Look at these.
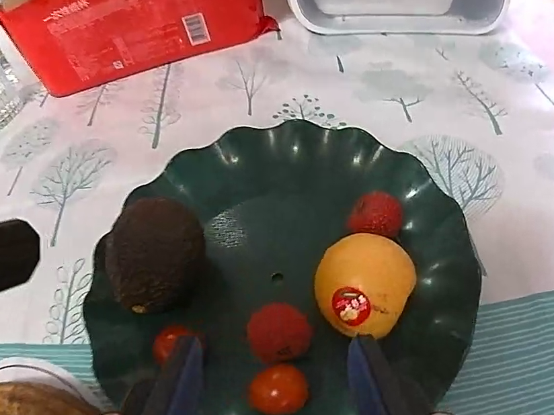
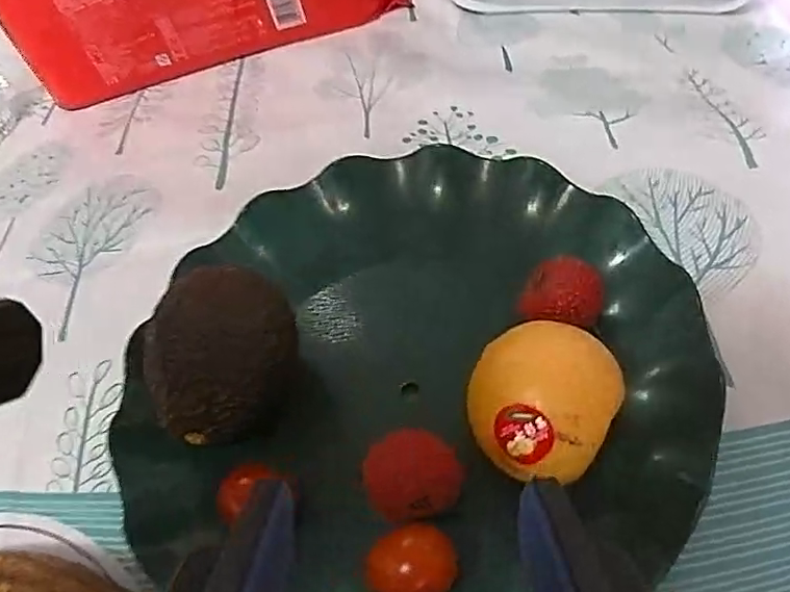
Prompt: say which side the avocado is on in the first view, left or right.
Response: left

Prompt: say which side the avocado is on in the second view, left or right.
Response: left

